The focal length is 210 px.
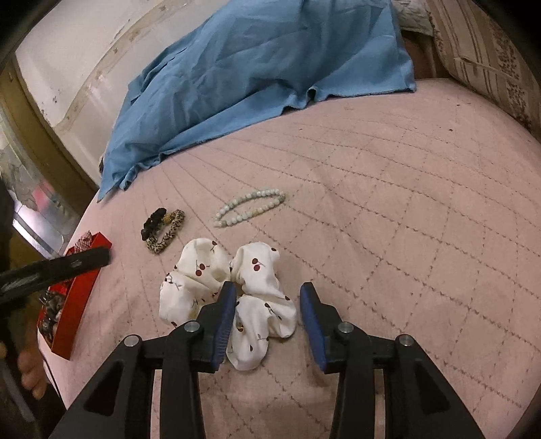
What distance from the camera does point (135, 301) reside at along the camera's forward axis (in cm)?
18.6

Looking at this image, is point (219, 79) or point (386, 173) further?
point (219, 79)

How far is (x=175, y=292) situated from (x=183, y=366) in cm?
5.4

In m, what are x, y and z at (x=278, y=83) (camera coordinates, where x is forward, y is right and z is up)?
(0.360, 0.024, 0.319)

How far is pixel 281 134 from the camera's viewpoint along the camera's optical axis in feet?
0.929

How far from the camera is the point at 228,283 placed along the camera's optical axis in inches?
4.37

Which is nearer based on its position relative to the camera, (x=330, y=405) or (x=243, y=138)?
(x=330, y=405)

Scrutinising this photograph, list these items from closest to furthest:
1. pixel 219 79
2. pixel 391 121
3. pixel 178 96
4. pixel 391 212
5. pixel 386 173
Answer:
pixel 391 212, pixel 386 173, pixel 391 121, pixel 219 79, pixel 178 96

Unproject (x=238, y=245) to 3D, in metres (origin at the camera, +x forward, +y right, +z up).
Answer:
(0.178, -0.025, -0.011)

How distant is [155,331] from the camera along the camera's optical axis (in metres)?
0.150

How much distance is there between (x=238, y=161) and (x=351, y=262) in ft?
0.717

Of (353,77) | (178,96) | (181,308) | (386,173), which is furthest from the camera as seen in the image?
(178,96)

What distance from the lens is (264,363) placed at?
10.6 centimetres

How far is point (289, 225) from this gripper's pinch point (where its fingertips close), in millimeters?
61

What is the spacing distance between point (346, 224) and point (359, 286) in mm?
51

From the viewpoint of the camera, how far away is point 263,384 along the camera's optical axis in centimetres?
9.7

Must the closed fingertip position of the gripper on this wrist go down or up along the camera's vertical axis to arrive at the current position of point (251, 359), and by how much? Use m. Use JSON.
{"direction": "down", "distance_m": 0.032}

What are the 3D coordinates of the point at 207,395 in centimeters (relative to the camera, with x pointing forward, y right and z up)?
(10.0, -3.9, -10.6)

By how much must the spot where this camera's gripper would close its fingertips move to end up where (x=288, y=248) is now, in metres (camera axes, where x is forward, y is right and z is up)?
(0.026, 0.015, 0.025)

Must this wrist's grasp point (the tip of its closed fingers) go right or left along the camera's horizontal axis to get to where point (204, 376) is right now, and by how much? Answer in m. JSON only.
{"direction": "left", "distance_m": 0.043}

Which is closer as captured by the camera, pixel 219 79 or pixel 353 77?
pixel 353 77

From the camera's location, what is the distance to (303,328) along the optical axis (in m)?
0.112

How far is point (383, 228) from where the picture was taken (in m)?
0.129

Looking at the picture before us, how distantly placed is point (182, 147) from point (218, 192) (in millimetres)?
300

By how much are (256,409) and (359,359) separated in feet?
0.244

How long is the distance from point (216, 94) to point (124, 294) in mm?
428

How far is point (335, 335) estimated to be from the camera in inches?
2.90
